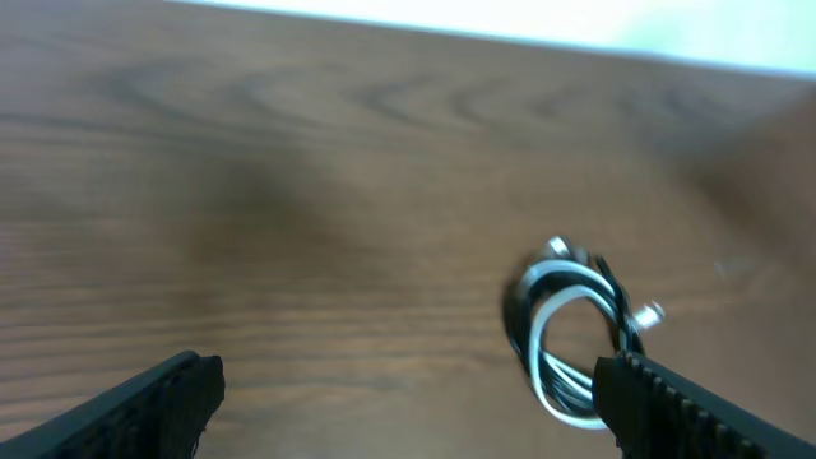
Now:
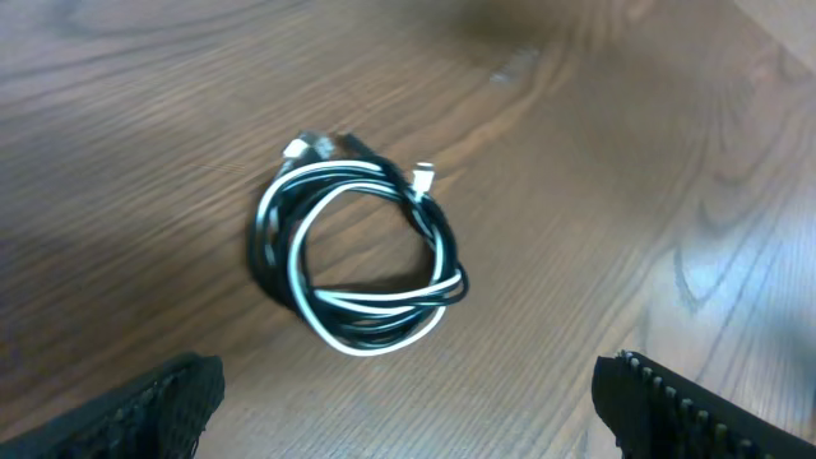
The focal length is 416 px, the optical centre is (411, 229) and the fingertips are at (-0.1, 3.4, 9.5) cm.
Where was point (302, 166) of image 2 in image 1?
[562, 260]
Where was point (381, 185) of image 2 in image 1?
[608, 303]
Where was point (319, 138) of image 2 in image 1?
[577, 245]
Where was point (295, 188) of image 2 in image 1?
[556, 275]
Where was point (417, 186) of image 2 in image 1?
[640, 318]
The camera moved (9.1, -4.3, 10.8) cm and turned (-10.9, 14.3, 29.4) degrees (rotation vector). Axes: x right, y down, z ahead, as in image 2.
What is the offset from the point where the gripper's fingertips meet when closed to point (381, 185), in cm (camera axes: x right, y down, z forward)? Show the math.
Match in image 1: (608, 303)
Lens distortion: small
Without the rotation = (608, 303) rotated by (10.9, -14.3, -29.4) degrees = (487, 151)
Disparity in x = 487 - 381 = 106 px
Pixels from centre = 487 - 411 = 76 px
Depth = (focal length * move right - pixels from centre * move ahead) / disparity = (416 * 9.1 - 76 * 10.8) / 106 = (3785.6 - 820.8) / 106 = 2964.8 / 106 = 28.0 cm
Right of the camera = (x - centre x) * depth / focal length = (381 - 411) * 28.0 / 416 = -2.0 cm
Down from the camera = (y - centre y) * depth / focal length = (185 - 229) * 28.0 / 416 = -3.0 cm
From the fingertips = (right, down, depth) - fingertips = (-2.0, -3.0, 28.0) - (-0.1, 3.4, 9.5) = (-1.9, -6.4, 18.5) cm
Would closing now pinch that exact spot? no
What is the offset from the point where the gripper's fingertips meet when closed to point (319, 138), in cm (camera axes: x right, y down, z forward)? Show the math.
Match in image 1: (577, 245)
Lens distortion: small
Without the rotation = (577, 245) rotated by (10.9, -14.3, -29.4) degrees = (440, 114)
Disparity in x = 440 - 319 = 121 px
Pixels from centre = 440 - 411 = 29 px
Depth = (focal length * move right - pixels from centre * move ahead) / disparity = (416 * 9.1 - 29 * 10.8) / 121 = (3785.6 - 313.2) / 121 = 3472.4 / 121 = 28.7 cm
Right of the camera = (x - centre x) * depth / focal length = (319 - 411) * 28.7 / 416 = -6.3 cm
Down from the camera = (y - centre y) * depth / focal length = (138 - 229) * 28.7 / 416 = -6.3 cm
From the fingertips = (right, down, depth) - fingertips = (-6.3, -6.3, 28.7) - (-0.1, 3.4, 9.5) = (-6.2, -9.7, 19.2) cm
Would closing now pinch that exact spot? no
